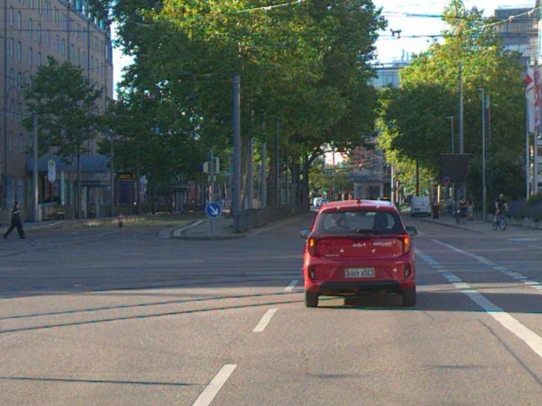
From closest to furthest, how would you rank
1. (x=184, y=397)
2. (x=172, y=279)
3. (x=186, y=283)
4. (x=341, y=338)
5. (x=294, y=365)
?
(x=184, y=397) < (x=294, y=365) < (x=341, y=338) < (x=186, y=283) < (x=172, y=279)

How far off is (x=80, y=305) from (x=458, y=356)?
8.21m

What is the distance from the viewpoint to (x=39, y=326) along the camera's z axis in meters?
14.7

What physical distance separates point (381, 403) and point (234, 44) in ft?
159

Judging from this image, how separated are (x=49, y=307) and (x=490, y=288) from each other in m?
6.85

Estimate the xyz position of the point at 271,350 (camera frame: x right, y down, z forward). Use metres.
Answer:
(0.02, 1.35, 11.73)

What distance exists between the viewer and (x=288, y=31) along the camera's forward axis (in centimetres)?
5541

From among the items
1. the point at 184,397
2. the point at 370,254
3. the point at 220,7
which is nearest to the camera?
the point at 184,397

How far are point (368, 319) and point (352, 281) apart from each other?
204cm

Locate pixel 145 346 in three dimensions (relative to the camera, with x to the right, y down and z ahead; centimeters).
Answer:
(-123, 136, 1229)

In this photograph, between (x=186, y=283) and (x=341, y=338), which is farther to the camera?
(x=186, y=283)

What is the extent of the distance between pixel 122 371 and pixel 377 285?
23.0ft

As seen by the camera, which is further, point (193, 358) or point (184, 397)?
point (193, 358)

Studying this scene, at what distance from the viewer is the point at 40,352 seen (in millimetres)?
11923

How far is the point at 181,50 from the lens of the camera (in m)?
57.4

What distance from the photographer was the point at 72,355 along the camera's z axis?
1158 cm

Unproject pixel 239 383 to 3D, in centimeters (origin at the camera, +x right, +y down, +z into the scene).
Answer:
(-24, 134, 955)

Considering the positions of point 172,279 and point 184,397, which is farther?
point 172,279

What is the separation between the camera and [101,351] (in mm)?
11860

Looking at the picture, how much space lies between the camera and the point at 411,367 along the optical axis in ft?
33.9

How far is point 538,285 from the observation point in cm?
1972

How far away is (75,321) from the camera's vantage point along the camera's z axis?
15343 millimetres

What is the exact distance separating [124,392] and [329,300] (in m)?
8.26
